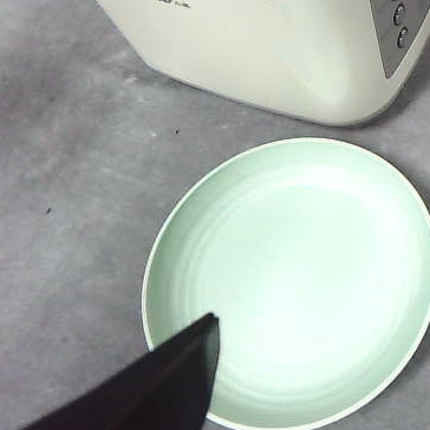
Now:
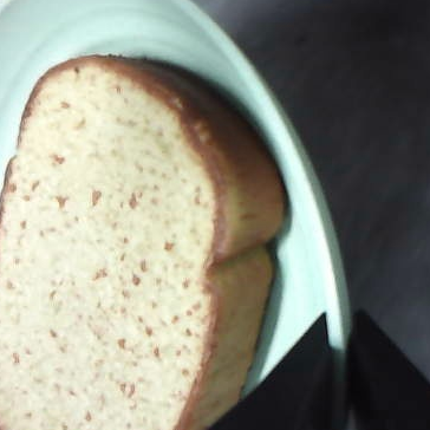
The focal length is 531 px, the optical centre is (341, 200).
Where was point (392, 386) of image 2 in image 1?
on the gripper
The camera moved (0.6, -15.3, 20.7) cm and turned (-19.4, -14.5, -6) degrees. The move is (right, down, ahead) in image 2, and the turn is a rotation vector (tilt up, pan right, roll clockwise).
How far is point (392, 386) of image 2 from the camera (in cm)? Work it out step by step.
In image 1: it moves with the camera, so can't triangulate
Depth ~ 8.6 cm
